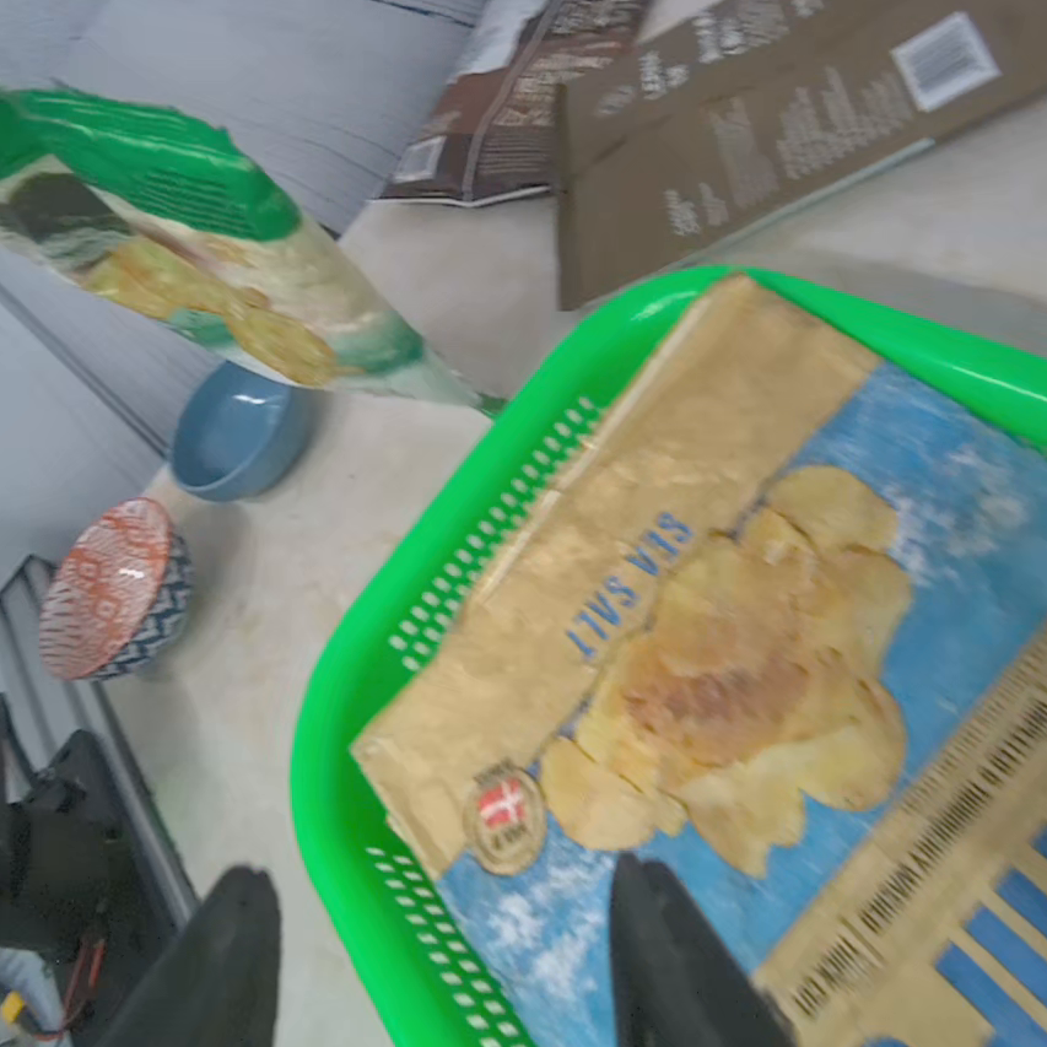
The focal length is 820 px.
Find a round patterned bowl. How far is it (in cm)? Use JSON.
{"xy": [122, 587], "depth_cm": 51.6}
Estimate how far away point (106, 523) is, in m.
0.551
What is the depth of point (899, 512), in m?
0.241
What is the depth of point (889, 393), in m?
0.255
